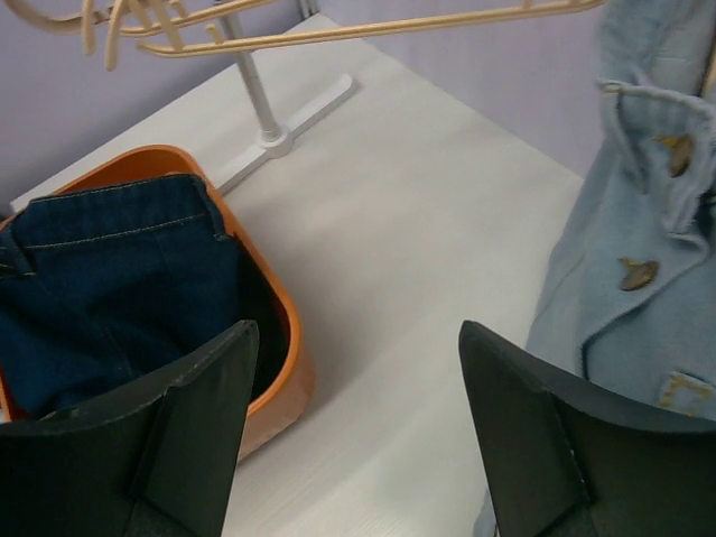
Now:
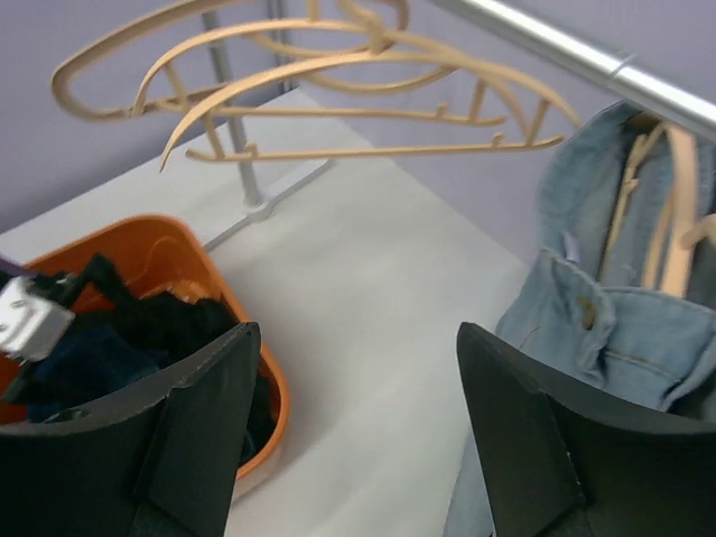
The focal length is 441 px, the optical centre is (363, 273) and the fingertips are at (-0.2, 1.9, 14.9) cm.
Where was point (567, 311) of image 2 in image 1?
[644, 171]
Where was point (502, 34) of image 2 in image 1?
out of view
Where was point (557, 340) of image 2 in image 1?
[631, 214]
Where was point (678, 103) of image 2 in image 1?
out of view
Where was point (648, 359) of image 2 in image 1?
out of view
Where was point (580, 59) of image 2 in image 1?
out of view
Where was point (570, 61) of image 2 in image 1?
out of view
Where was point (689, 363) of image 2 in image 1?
out of view
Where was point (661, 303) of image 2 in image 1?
out of view
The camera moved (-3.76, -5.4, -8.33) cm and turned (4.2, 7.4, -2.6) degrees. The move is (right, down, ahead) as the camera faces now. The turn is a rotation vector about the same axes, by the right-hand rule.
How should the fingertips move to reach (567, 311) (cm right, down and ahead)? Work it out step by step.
Same point in image 1: (644, 171)
Lens distortion: small
Corrected for the turn = (644, 171) rotated by (-4.2, -7.4, 2.6) degrees = (570, 221)
Parallax in y = 221 - 311 = -90 px
Pixels from centre = 221 - 273 = -52 px
Depth = (focal length * move down - pixels from centre * move ahead) / parallax = (441 * (-5.4) - (-52) * (-8.33)) / (-90) = (-2381.4 - 433.16) / (-90) = -2814.56 / (-90) = 31.3 cm
Right of the camera ≈ 14.6 cm
Down from the camera ≈ 2.7 cm
Offset = (right, down, depth) - fingertips = (14.6, 2.7, 31.3) - (-0.2, 1.9, 14.9) = (14.8, 0.8, 16.4) cm
If I closed now, would that point be between the fingertips? no
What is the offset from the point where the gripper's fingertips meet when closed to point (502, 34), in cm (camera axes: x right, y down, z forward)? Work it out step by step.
Same point in image 1: out of view, so can't triangulate
Estimated depth ≈ 25.0 cm
Right of the camera ≈ 8.0 cm
Down from the camera ≈ -13.8 cm
Offset = (right, down, depth) - fingertips = (8.0, -13.8, 25.0) - (-0.2, 1.9, 14.9) = (8.2, -15.7, 10.1) cm
If I closed now, would that point be between the fingertips? no
